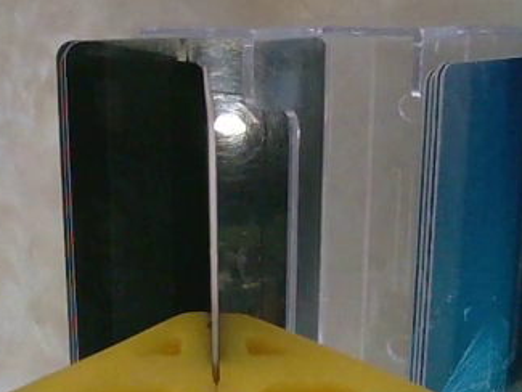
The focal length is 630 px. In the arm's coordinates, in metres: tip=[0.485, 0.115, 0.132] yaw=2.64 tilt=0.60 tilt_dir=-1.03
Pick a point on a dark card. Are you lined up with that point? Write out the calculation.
Dark card: pixel (135, 200)
Going straight down, the gripper lands at: (319, 247)
Offset right in the picture ≈ -0.025 m
Offset up in the picture ≈ 0.015 m
Picture right, in the arm's axes = (cos(yaw), sin(yaw)) = (cos(2.64), sin(2.64)) = (-0.877, 0.481)
Picture up, in the arm's axes = (-sin(yaw), cos(yaw)) = (-0.481, -0.877)
Move = offset right × picture right + offset up × picture up = -0.025 × (-0.877, 0.481) + 0.015 × (-0.481, -0.877) = (0.015, -0.025) m
Goal = tip + move = (0.485, 0.115) + (0.015, -0.025) = (0.500, 0.090) m
Length of the move = √(0.015² + (-0.025)²) = 0.029 m
Lined up (within 0.02 m)? 0.029 ≥ 0.02, so no
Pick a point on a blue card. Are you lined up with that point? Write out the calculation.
Blue card: pixel (481, 200)
Going straight down, the gripper lands at: (319, 247)
Offset right in the picture ≈ 0.030 m
Offset up in the picture ≈ 0.011 m
Picture right, in the arm's axes = (cos(yaw), sin(yaw)) = (cos(2.64), sin(2.64)) = (-0.877, 0.481)
Picture up, in the arm's axes = (-sin(yaw), cos(yaw)) = (-0.481, -0.877)
Move = offset right × picture right + offset up × picture up = 0.030 × (-0.877, 0.481) + 0.011 × (-0.481, -0.877) = (-0.032, 0.005) m
Goal = tip + move = (0.485, 0.115) + (-0.032, 0.005) = (0.453, 0.120) m
Length of the move = √((-0.032)² + 0.005²) = 0.032 m
Lined up (within 0.02 m)? 0.032 ≥ 0.02, so no
